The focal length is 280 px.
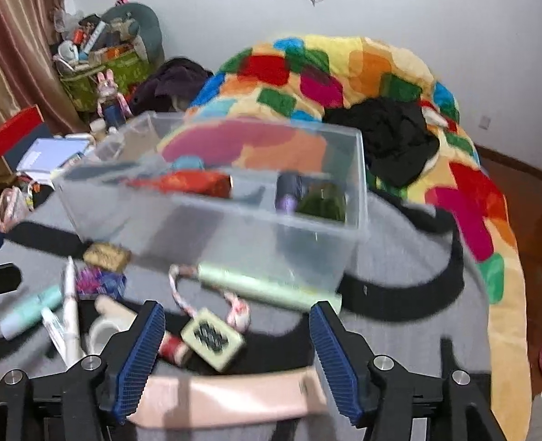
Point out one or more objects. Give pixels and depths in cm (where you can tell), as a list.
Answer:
- clear plastic bin (355, 190)
- green bottle (323, 204): 21.8 cm
- red packet (186, 184): 24.6 cm
- light green tube (268, 288): 19.6 cm
- purple spray bottle (289, 196): 26.5 cm
- mahjong tile charm (213, 339): 15.7 cm

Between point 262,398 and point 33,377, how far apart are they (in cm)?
17.1

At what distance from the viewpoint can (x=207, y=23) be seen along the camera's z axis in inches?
56.74

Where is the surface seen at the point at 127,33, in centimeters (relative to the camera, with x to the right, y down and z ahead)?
(-87.0, -123.5, 135.6)

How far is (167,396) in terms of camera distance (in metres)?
0.132

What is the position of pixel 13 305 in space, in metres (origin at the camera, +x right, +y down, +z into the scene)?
(-0.239, 0.077, 0.174)

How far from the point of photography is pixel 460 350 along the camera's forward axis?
0.549ft

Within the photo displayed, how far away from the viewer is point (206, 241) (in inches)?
7.73

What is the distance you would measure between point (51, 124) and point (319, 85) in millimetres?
1699

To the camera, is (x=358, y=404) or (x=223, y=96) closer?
(x=358, y=404)

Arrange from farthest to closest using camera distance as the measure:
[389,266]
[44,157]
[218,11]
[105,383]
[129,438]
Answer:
[218,11] → [44,157] → [389,266] → [129,438] → [105,383]

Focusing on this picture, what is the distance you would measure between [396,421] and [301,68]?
0.882 meters

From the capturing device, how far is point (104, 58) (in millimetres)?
1292

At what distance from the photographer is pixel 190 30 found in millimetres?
1489

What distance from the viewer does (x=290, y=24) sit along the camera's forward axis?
4.547 ft

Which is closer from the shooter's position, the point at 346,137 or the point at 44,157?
the point at 346,137

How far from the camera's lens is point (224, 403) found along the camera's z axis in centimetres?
13.4

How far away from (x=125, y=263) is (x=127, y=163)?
0.135 m
